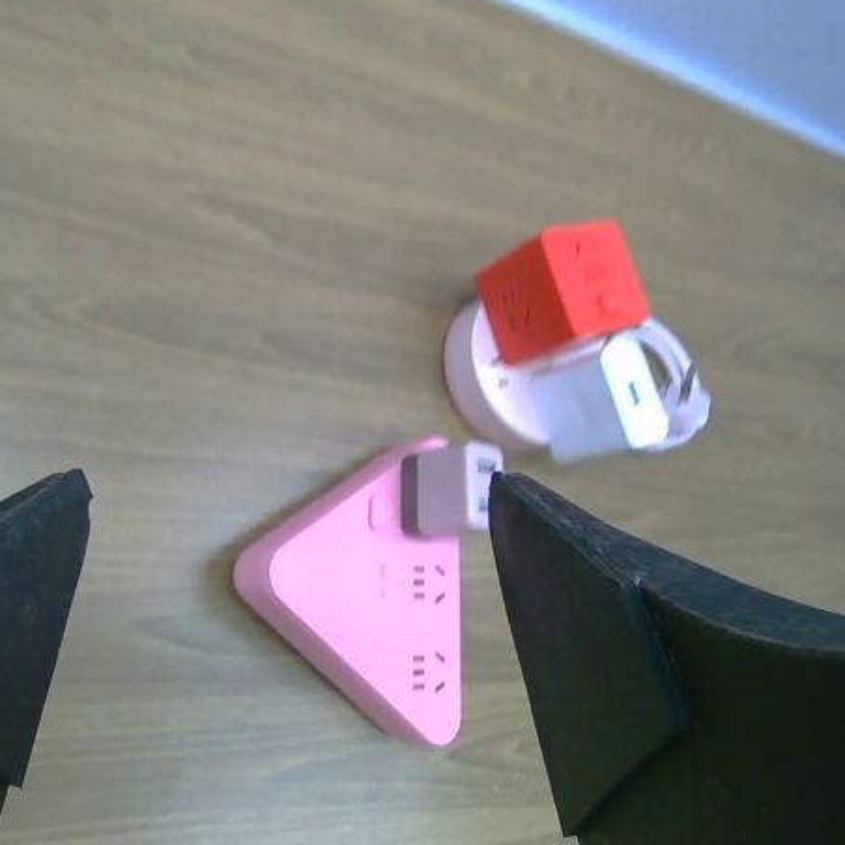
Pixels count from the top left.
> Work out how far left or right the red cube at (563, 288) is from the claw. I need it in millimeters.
Right 132 mm.
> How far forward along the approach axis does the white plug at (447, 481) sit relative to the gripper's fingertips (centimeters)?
10.3 cm.
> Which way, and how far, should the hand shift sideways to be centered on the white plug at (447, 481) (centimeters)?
Right 6.6 cm.
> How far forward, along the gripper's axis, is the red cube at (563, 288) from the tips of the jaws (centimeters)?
19.9 cm.
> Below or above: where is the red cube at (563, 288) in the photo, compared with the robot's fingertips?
Above.
